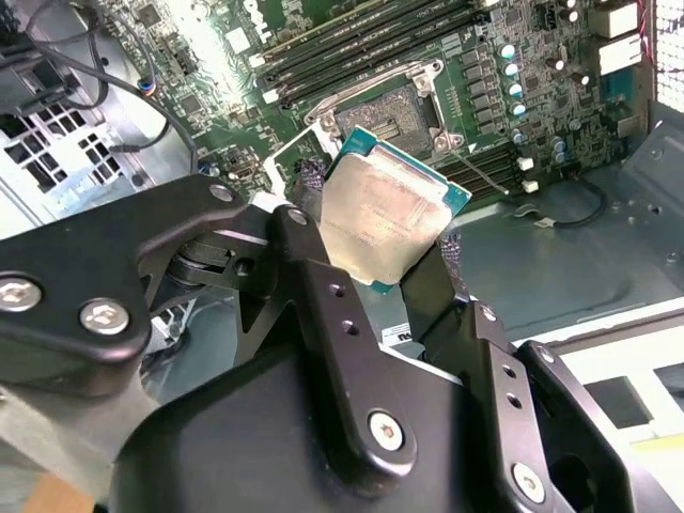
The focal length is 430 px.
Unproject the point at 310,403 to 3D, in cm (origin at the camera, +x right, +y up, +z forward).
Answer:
(-0.5, -2.4, 6.8)

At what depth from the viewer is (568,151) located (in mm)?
317

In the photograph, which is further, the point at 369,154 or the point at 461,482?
the point at 369,154

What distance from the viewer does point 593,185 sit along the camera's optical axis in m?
0.306

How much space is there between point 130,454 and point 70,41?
314mm

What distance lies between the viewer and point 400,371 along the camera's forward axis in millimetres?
85

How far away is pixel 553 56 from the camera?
0.913 feet

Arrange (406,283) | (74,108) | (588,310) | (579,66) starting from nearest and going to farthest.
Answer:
1. (406,283)
2. (588,310)
3. (579,66)
4. (74,108)

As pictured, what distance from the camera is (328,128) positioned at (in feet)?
1.001

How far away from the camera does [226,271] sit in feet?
0.338

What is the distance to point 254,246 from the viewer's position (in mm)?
102

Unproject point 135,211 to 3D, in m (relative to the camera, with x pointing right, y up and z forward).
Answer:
(-0.040, 0.008, 0.082)

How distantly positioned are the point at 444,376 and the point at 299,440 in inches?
1.64

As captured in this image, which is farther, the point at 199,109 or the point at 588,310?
the point at 199,109

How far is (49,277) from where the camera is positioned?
0.061m

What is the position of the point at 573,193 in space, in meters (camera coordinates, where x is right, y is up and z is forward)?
(0.173, 0.045, 0.313)

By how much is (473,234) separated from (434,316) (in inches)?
8.49

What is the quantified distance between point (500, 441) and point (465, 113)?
27.3 cm

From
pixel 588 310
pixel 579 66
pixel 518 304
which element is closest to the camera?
pixel 588 310

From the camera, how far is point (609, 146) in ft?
1.026

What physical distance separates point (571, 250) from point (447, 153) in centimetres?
10.9

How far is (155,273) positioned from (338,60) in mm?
239

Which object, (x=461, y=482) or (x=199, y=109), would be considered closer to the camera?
(x=461, y=482)
